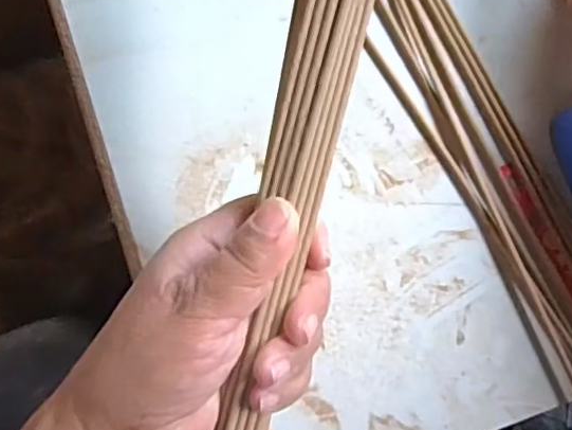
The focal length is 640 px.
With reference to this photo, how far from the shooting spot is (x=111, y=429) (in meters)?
0.239

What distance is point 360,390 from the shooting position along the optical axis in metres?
0.330

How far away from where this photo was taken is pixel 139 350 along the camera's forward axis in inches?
9.04

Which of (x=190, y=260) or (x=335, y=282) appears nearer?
(x=190, y=260)

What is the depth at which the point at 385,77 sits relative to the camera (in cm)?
33.6

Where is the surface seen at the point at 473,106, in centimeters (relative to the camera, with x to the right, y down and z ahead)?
(10.0, -5.8, 33.5)

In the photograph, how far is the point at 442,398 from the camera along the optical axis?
330 millimetres

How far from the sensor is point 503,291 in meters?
0.332

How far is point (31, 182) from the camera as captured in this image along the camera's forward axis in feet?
2.347

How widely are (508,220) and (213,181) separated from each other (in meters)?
0.155

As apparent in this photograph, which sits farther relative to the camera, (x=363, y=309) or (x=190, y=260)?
(x=363, y=309)

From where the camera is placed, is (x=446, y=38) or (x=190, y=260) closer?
(x=190, y=260)

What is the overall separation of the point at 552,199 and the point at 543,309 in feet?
0.186

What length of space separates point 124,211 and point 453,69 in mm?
188

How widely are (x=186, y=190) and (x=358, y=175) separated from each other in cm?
9.0

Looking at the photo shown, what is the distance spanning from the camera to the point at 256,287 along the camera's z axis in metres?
0.231

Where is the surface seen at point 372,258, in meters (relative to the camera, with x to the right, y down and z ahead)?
(0.045, 0.022, 0.335)

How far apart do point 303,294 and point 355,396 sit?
10.2cm

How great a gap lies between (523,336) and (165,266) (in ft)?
0.636

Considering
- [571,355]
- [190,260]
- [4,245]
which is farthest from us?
[4,245]

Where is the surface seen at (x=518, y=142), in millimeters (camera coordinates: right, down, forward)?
(124, -39, 335)

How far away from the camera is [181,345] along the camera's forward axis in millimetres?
227

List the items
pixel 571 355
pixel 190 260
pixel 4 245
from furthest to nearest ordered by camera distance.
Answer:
1. pixel 4 245
2. pixel 571 355
3. pixel 190 260
